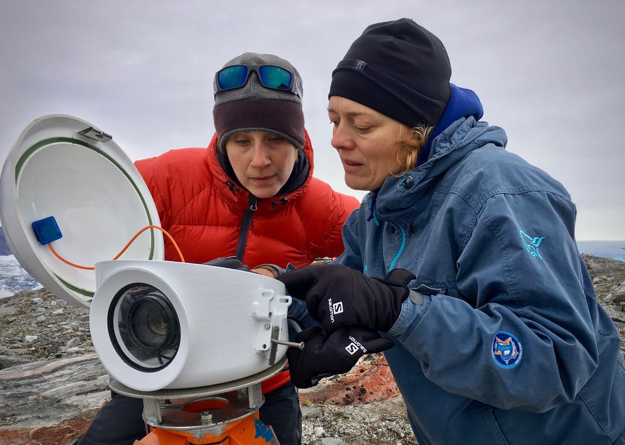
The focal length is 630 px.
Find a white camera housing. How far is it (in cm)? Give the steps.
Location: (203, 320)
Opposite edges: (90, 318), (286, 327)
Size in the image = √((286 − 90)² + (327 − 318)²) = 196 px
Real size ≈ 26.4 cm
Depth = focal length × real size / size in the image = 630 × 26.4 / 196 = 84.9 cm
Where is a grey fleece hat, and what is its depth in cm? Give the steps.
Location: (259, 105)
Opposite edges: (215, 103), (301, 108)
Size in the image = √((301 − 215)² + (108 − 103)²) = 86 px
Real size ≈ 18.3 cm
Depth = focal length × real size / size in the image = 630 × 18.3 / 86 = 134.1 cm
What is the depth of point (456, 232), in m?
0.942
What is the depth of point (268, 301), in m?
0.866
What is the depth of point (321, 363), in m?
0.915
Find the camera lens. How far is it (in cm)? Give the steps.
Location: (144, 327)
Opposite edges: (133, 284), (156, 370)
Size in the image = √((156 − 133)² + (370 − 284)²) = 89 px
Real size ≈ 12.2 cm
Depth = focal length × real size / size in the image = 630 × 12.2 / 89 = 86.4 cm
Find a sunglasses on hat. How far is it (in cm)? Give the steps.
Location: (263, 75)
Opposite edges: (215, 76), (299, 82)
Size in the image = √((299 − 215)² + (82 − 76)²) = 84 px
Real size ≈ 18.1 cm
Depth = focal length × real size / size in the image = 630 × 18.1 / 84 = 135.8 cm
